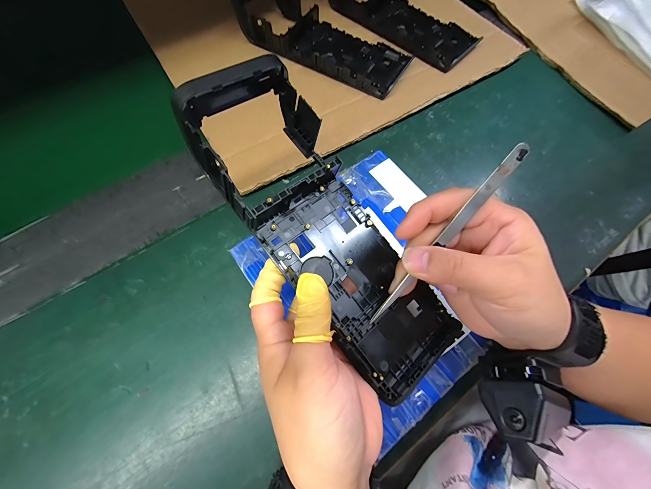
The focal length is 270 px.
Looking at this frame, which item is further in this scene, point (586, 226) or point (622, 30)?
point (622, 30)

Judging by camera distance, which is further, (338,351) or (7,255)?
(7,255)

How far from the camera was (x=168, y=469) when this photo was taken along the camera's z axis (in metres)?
0.195

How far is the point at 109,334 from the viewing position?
22.4 centimetres

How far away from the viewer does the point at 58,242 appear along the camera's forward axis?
25.0 cm

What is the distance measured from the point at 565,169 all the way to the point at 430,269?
29.7cm

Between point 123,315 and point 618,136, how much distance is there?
0.582 m

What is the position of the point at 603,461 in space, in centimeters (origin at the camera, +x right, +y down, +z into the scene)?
(17.6, 13.7, 17.3)

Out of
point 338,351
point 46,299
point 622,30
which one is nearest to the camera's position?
point 338,351

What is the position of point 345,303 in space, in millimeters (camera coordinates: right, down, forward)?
(13, 38, 176)

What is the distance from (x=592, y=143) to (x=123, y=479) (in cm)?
56.5

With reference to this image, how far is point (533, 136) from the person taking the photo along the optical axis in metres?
0.336

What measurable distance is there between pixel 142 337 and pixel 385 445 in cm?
20.9

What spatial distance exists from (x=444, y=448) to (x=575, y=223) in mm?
265

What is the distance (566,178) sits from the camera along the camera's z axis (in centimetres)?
31.7

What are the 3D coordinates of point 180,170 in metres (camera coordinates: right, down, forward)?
(-0.149, -0.075, 0.281)

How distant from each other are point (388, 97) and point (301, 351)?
30.8 cm

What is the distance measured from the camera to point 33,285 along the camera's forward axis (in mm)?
236

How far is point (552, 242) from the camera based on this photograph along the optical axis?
295 mm

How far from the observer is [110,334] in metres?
0.224

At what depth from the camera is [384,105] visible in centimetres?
31.9

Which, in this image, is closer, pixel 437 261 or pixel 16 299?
pixel 437 261

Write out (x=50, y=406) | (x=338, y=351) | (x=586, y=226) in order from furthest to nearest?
(x=586, y=226) > (x=50, y=406) > (x=338, y=351)
